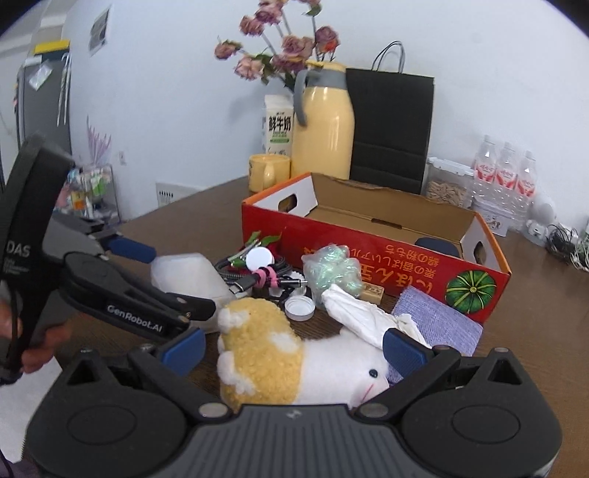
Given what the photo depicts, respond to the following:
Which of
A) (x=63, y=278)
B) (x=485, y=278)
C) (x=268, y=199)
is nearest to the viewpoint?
(x=63, y=278)

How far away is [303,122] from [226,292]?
1.410ft

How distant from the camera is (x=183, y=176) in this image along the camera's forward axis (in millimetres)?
1161

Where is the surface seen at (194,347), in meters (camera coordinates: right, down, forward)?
(-0.045, 0.037, 0.114)

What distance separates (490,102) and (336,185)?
0.52 metres

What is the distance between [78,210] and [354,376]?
2088 millimetres

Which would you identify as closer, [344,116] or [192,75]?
[344,116]

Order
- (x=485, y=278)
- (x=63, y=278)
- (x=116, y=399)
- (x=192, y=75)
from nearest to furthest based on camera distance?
(x=116, y=399)
(x=63, y=278)
(x=485, y=278)
(x=192, y=75)

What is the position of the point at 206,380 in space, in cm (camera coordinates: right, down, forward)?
(-7.1, 9.2, 19.9)

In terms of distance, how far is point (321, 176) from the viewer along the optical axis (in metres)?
0.50

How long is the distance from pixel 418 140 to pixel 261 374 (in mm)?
622

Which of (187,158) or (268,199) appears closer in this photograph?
(268,199)

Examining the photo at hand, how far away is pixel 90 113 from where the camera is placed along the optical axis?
4.520 ft

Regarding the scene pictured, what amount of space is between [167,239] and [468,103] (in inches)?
30.61

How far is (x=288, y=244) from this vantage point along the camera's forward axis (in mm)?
329

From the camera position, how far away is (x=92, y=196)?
1.34 meters

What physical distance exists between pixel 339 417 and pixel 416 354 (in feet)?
0.18

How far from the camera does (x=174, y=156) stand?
3.728 ft

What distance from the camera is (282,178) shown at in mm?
601

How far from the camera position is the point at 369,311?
19.9 centimetres

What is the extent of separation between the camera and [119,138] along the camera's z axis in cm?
130.1

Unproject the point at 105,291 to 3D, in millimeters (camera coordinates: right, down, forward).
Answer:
(-104, 14, 124)
